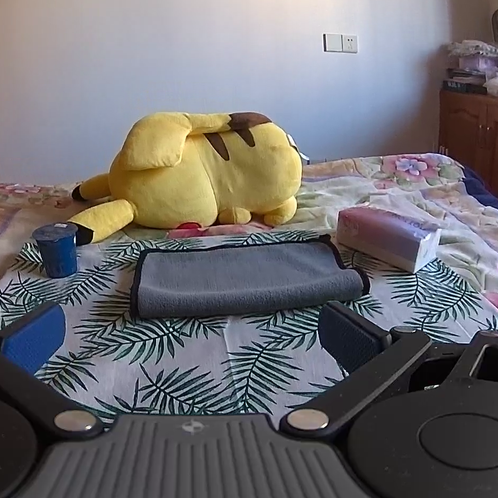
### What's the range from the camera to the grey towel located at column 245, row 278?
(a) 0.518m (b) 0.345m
a

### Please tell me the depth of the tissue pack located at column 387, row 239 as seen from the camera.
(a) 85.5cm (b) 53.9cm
b

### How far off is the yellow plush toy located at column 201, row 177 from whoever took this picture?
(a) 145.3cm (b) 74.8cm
b

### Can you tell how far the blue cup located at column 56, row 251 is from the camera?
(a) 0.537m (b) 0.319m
a

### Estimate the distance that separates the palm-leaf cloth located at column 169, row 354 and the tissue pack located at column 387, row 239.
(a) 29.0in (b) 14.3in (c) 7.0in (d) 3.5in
b

